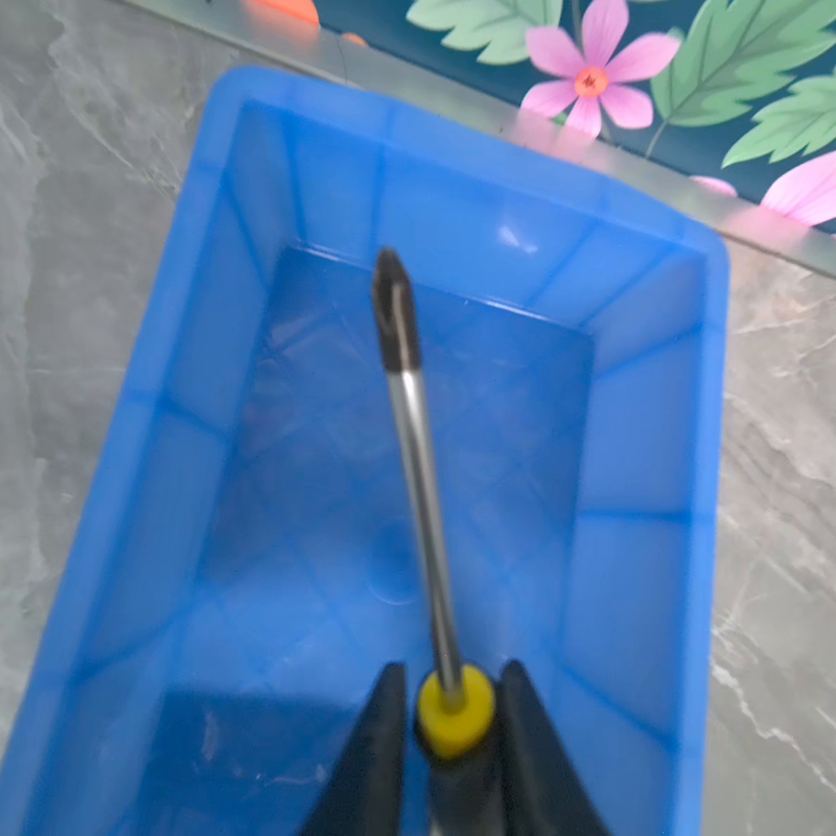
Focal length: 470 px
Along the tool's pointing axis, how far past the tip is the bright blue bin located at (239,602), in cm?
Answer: 3.9
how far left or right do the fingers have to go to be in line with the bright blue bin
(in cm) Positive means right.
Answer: -6.4
